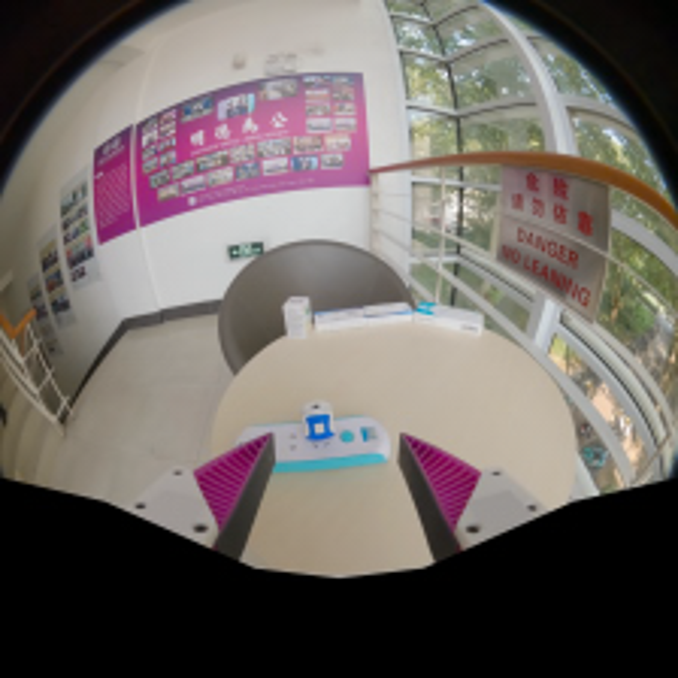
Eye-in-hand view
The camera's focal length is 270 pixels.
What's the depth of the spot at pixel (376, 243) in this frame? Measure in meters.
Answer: ~2.175 meters.
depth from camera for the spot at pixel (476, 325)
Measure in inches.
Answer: ~20.4 inches.
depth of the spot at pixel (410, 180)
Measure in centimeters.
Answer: ~202.1 centimeters.
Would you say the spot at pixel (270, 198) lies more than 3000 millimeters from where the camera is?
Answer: No.
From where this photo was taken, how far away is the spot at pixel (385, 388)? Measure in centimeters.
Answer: ~40.6 centimeters.
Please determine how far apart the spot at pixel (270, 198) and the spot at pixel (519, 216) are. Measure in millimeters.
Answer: ~1975 millimeters.
